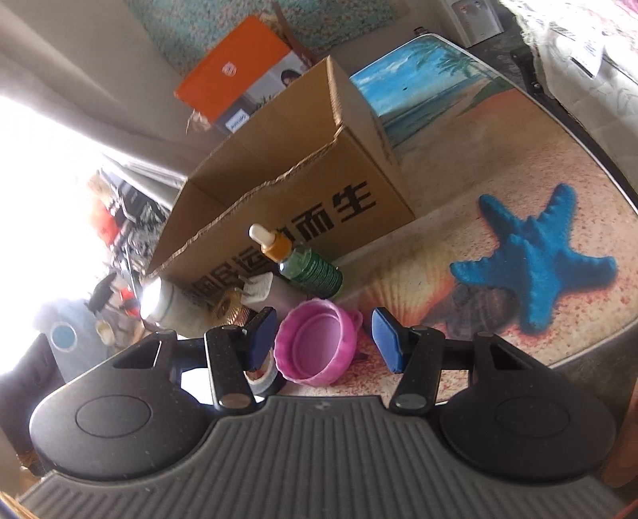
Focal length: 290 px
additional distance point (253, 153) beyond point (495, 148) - 21 cm.
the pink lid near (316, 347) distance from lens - 25 cm.
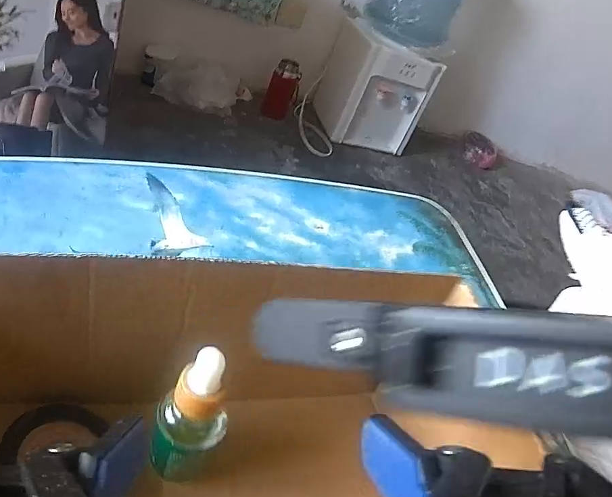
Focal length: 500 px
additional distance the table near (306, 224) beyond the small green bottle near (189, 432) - 24 cm.
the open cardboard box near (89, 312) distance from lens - 22 cm.
